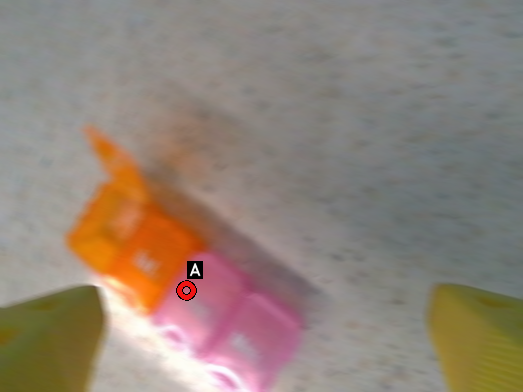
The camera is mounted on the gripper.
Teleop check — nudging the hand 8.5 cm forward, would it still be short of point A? Nope
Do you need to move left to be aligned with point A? Yep
